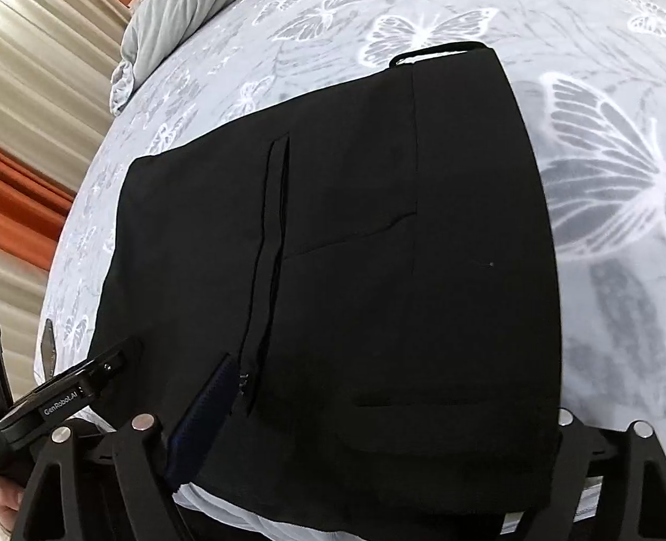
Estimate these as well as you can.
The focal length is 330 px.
camera-to-spot at pixel (500, 405) distance = 0.076m.
camera-to-spot at pixel (190, 284) distance = 0.178m.
camera-to-spot at pixel (586, 62) distance = 0.114m.
